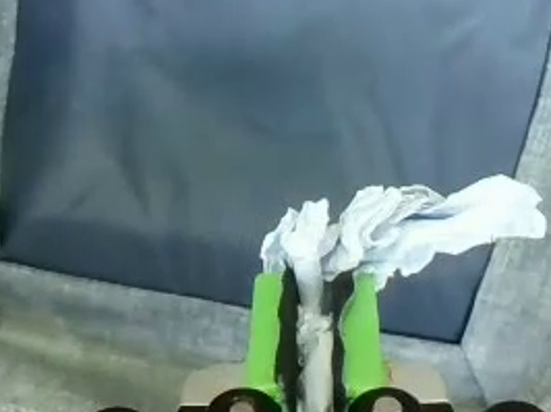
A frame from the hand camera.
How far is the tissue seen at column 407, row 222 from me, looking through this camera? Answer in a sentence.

Looking through the camera, the tissue seen at column 407, row 222 is about 148 mm away.

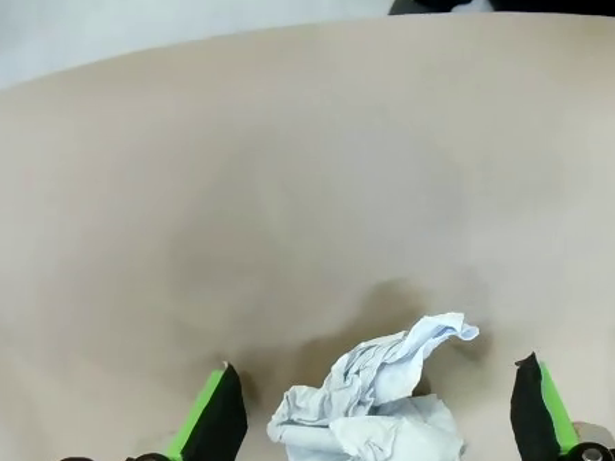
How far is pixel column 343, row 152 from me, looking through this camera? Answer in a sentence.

Looking through the camera, pixel column 343, row 152 is about 137 mm away.

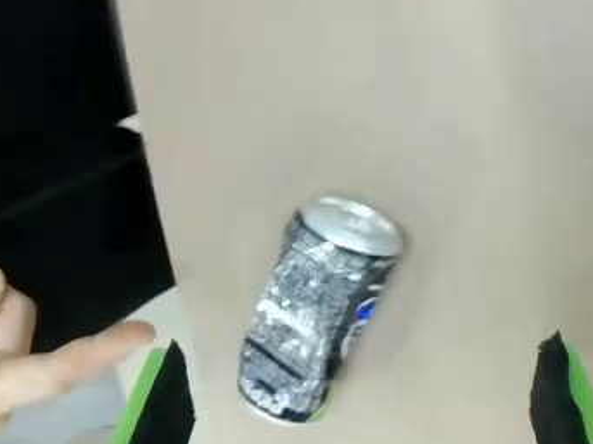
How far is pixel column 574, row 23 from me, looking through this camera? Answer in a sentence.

Looking through the camera, pixel column 574, row 23 is about 246 mm away.

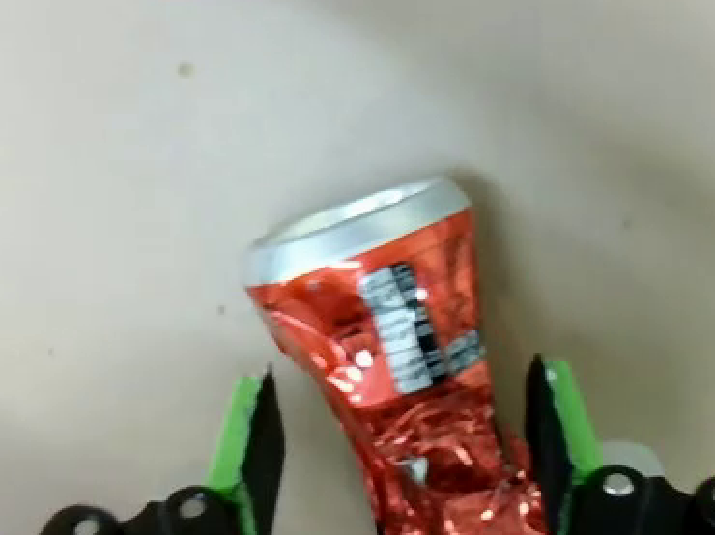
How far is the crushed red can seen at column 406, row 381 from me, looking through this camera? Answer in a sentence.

Looking through the camera, the crushed red can seen at column 406, row 381 is about 126 mm away.

